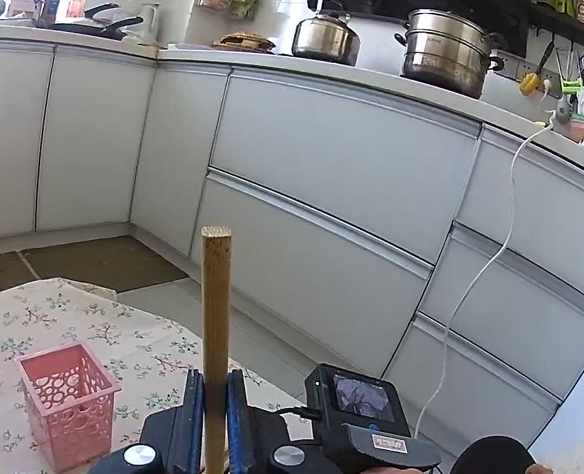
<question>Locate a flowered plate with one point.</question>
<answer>Not visible.</answer>
<question>Quick one: depth of the pink perforated holder?</question>
<answer>25.2 centimeters.</answer>
<question>Point to the bamboo chopstick, then give the depth in centimeters.</question>
<answer>(216, 312), 9.9 centimeters</answer>
